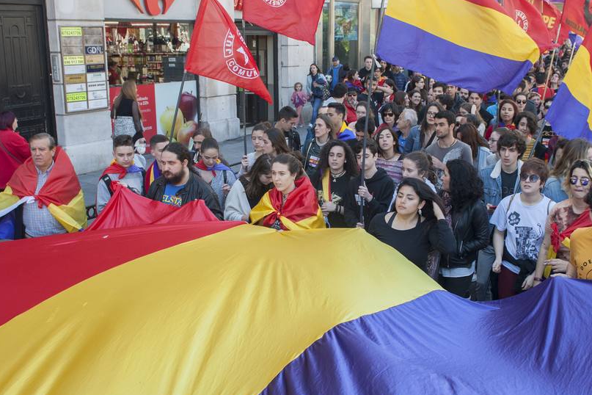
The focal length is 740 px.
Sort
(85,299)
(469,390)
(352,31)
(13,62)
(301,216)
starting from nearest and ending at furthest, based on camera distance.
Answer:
(469,390) < (85,299) < (301,216) < (13,62) < (352,31)

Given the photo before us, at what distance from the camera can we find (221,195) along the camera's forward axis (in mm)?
6836

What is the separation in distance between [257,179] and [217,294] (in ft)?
9.03

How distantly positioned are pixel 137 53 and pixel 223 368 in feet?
38.8

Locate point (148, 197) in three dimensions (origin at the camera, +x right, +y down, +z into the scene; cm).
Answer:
(-121, 0, 617)

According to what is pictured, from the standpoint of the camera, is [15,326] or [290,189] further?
[290,189]

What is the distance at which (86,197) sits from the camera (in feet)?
35.7

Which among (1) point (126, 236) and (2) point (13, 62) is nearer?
(1) point (126, 236)

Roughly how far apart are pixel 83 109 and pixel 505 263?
29.0 feet

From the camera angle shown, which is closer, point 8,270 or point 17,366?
point 17,366

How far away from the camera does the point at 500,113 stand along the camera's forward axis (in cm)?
946

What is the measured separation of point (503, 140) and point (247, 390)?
4103 millimetres

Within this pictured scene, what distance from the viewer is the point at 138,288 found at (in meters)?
3.54

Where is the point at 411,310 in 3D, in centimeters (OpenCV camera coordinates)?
(59, 57, 376)

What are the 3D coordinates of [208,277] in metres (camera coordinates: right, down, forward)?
(-0.42, 0.39, 3.65)

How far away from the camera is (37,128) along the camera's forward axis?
12.2 meters

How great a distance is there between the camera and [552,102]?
6.25 metres

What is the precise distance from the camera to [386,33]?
5929 millimetres

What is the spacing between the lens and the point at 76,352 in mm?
3104

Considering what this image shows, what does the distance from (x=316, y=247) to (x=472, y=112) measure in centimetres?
644

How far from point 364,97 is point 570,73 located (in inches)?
286

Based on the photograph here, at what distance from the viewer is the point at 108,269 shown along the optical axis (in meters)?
3.92

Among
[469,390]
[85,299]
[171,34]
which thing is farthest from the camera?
[171,34]
